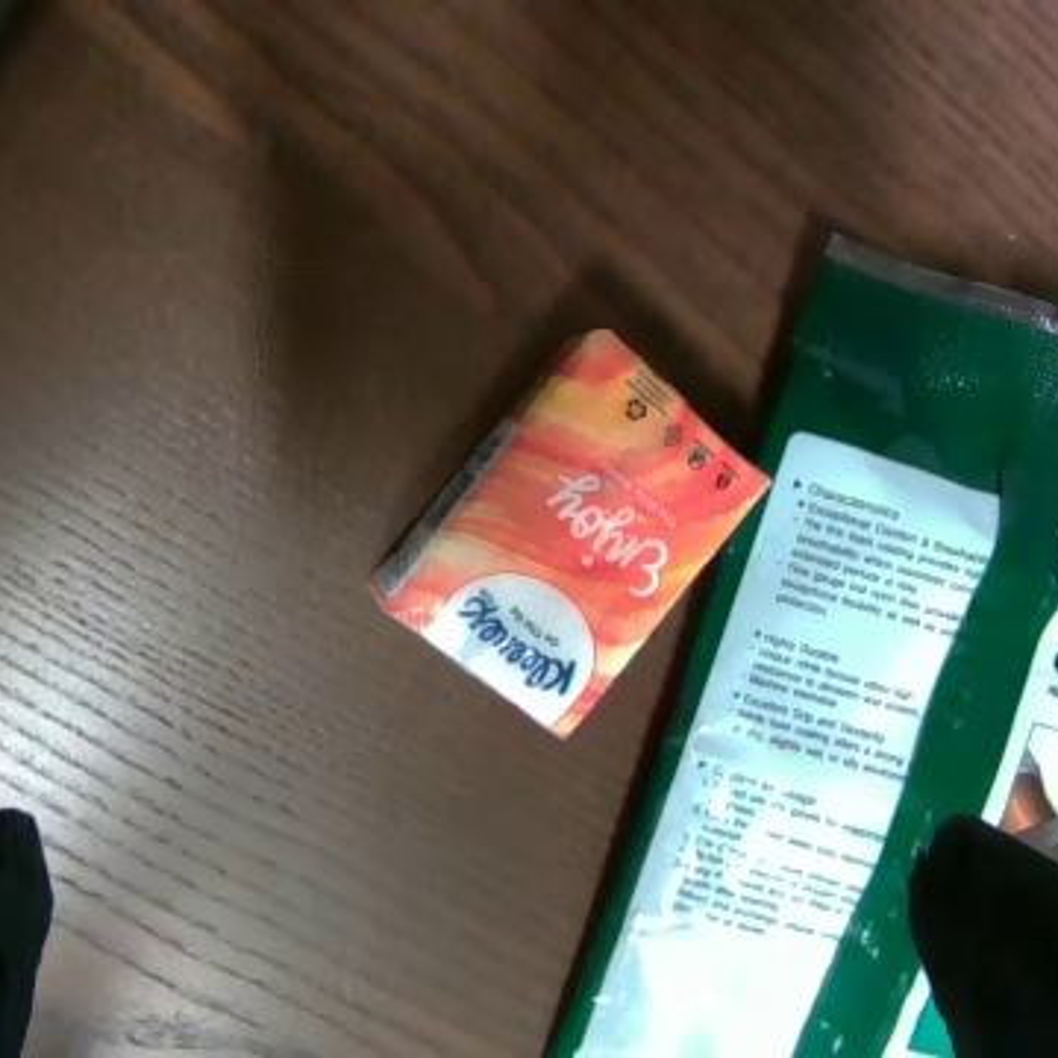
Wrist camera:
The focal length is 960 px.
Reading the scene right to left like a line of text, which comes first, the small orange tissue pack at [539, 571] or the green glove pack at [1015, 556]?
[A] the small orange tissue pack [B] the green glove pack
[B] the green glove pack
If the green glove pack at [1015, 556] is handed over to where the small orange tissue pack at [539, 571] sits, which way does it travel in the image, right or left?
[A] right [B] left
[B] left
